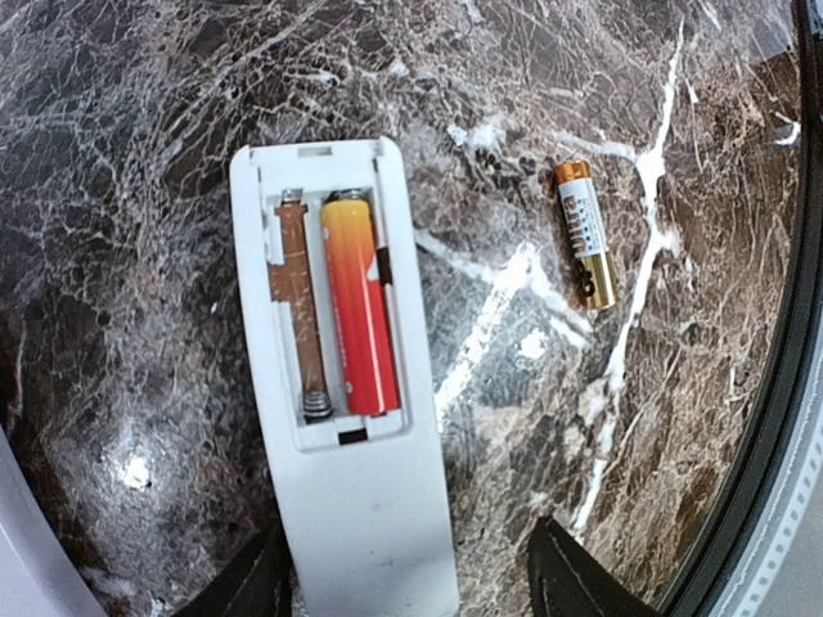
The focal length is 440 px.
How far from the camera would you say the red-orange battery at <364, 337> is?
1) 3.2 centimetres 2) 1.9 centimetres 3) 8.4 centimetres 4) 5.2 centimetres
3
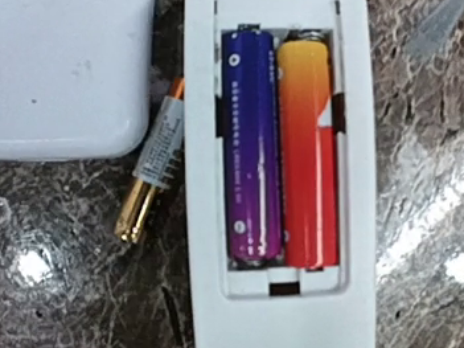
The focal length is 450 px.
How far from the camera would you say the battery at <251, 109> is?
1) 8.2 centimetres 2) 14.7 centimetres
1
